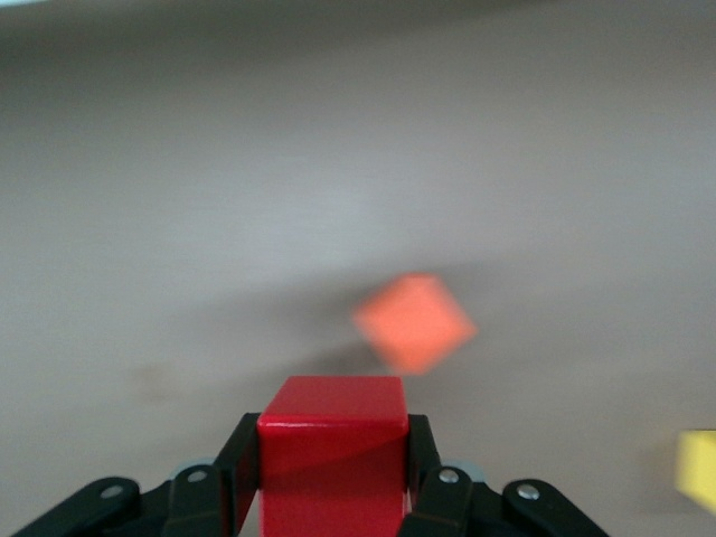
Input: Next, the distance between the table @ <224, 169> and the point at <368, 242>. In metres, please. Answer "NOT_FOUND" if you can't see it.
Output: The distance is about 0.118 meters.
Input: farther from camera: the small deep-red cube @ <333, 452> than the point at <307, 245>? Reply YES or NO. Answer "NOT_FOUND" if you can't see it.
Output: NO.
